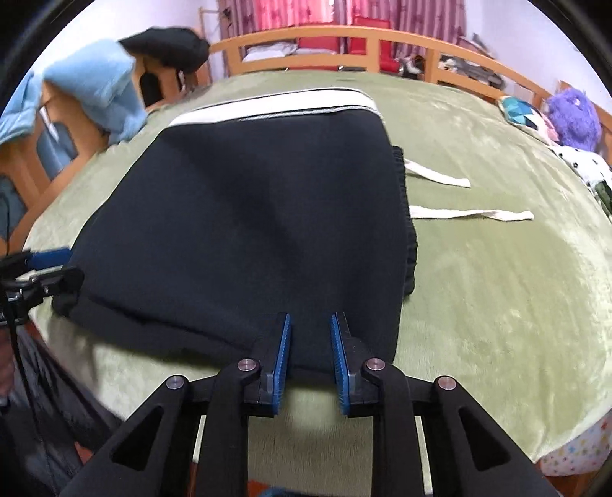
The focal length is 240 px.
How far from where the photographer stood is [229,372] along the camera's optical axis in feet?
0.23

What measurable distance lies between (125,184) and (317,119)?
0.21 meters

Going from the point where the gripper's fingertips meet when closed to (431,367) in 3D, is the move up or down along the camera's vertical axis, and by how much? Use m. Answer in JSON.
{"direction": "down", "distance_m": 0.031}

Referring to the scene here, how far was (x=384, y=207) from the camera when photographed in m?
0.14

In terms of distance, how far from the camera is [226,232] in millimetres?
153

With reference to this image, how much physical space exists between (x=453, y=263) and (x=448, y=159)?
215 millimetres

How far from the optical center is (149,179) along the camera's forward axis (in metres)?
0.18

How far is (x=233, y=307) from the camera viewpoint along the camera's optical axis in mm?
131

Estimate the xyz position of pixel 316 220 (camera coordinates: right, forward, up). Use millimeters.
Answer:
(4, 146, 25)

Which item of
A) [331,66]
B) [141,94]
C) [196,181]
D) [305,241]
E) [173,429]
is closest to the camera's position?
[173,429]

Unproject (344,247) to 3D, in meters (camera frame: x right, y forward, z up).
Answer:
(0.020, 0.138, 0.008)

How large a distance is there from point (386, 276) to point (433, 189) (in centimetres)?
17.0

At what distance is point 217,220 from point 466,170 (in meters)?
0.33

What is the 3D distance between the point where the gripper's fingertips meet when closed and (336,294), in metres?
0.02

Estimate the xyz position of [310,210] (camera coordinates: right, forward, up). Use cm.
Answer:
(0.0, 14.8, 3.2)

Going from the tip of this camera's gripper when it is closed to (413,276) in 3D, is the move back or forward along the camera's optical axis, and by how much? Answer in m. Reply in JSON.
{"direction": "forward", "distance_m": 0.028}

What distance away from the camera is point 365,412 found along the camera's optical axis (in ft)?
0.21

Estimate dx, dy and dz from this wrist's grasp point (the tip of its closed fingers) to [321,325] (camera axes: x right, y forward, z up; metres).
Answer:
(0.005, -0.005, 0.001)

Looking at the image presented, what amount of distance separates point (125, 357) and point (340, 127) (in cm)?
25.4

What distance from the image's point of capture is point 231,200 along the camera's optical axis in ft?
0.52

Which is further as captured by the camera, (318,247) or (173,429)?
(318,247)

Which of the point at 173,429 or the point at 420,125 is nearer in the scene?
the point at 173,429

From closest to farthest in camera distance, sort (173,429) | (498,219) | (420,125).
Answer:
(173,429), (498,219), (420,125)

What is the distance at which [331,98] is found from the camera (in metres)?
0.19

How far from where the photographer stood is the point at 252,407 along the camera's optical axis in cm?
6.2

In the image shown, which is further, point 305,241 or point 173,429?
point 305,241

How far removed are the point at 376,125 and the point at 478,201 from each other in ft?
0.52
